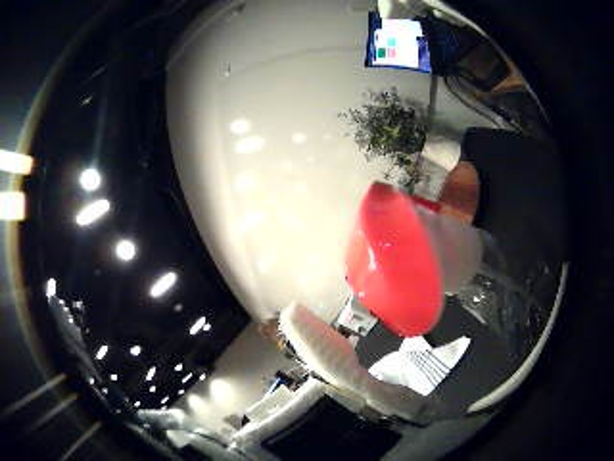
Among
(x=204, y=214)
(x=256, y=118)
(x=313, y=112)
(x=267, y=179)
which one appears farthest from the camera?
(x=204, y=214)

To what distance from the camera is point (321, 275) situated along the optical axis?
1197 mm

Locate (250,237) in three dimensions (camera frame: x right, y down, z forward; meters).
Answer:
(-0.587, 0.103, 1.516)

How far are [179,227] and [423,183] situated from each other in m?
4.47

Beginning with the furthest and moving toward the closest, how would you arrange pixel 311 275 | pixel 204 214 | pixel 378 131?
pixel 204 214
pixel 311 275
pixel 378 131

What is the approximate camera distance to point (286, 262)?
4.425ft

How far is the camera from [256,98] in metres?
0.65

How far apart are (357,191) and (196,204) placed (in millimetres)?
2741

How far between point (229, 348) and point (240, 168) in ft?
24.02

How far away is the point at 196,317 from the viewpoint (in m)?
3.47

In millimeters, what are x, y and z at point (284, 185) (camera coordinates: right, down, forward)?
(-126, -268, 901)

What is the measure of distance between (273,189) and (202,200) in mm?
1783

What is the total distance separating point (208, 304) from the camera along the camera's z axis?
392.3 cm

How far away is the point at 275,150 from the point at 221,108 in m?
0.65

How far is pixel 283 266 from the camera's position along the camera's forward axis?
1.43 metres

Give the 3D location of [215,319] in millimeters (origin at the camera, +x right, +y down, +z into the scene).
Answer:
(-3257, 3374, 4236)

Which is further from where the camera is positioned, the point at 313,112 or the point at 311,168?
the point at 311,168

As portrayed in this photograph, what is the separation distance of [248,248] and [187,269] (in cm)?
316.9

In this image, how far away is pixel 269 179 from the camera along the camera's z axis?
947mm

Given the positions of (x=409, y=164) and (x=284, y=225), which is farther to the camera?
(x=284, y=225)

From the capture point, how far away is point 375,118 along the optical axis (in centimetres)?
36.0

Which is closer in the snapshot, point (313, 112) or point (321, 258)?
point (313, 112)

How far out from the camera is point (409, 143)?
1.165 ft
